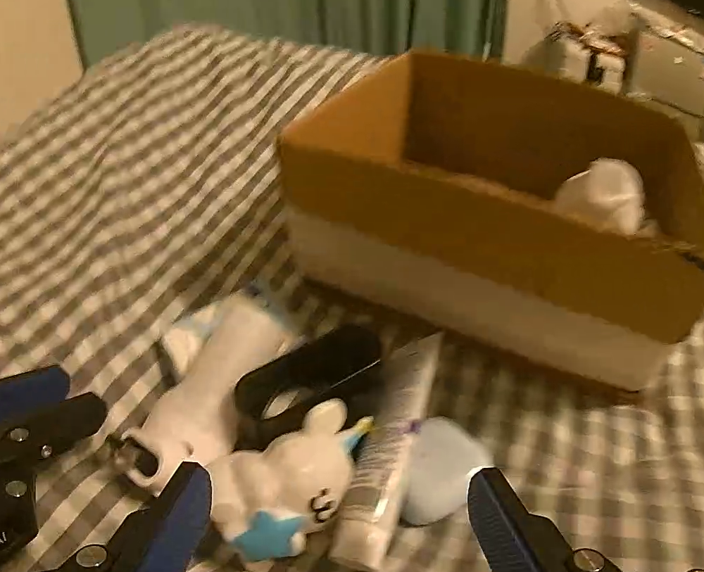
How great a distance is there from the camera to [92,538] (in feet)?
0.45

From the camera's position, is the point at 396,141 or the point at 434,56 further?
the point at 396,141

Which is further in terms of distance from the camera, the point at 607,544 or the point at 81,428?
the point at 81,428

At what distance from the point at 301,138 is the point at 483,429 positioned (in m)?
0.17

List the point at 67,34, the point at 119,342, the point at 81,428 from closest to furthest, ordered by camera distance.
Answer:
the point at 81,428 < the point at 119,342 < the point at 67,34

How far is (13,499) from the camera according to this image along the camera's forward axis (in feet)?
0.28

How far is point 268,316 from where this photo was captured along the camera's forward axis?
0.770 ft

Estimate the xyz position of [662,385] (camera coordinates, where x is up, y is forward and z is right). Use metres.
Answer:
(-0.047, 0.192, 0.173)

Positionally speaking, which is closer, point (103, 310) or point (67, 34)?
point (103, 310)

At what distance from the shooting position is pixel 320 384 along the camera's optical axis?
7.87 inches

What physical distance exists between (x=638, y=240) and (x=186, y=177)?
0.32 metres

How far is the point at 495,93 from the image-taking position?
0.958ft

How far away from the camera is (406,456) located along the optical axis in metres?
0.16

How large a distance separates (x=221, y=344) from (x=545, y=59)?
2.17m

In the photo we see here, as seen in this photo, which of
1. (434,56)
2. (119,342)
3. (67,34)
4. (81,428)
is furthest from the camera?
(67,34)

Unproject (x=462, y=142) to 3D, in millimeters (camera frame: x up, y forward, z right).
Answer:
(119, 334, 89)

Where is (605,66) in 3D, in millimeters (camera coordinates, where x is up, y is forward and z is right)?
(911, 1345, 982)

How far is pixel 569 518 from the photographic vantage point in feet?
0.44

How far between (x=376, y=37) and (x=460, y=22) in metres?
0.43

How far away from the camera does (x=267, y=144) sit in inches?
14.34

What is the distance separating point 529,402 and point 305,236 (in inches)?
5.69

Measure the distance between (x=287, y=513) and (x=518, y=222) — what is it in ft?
0.46

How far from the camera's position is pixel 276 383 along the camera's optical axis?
194mm
